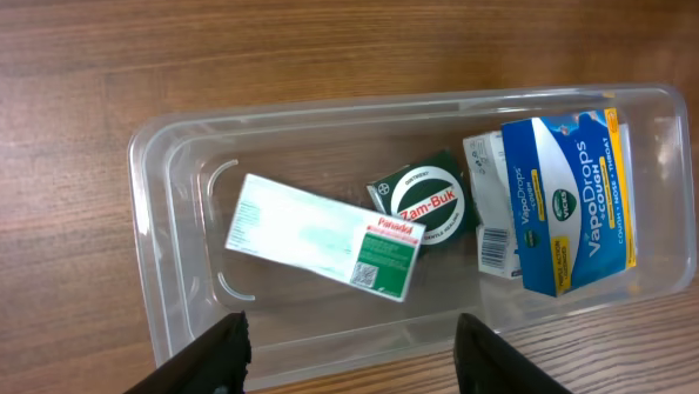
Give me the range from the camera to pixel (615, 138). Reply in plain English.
The camera is 0.242 m from pixel (615, 138).
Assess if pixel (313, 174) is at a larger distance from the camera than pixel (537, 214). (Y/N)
Y.
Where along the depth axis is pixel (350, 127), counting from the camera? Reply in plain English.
0.289 m or so.
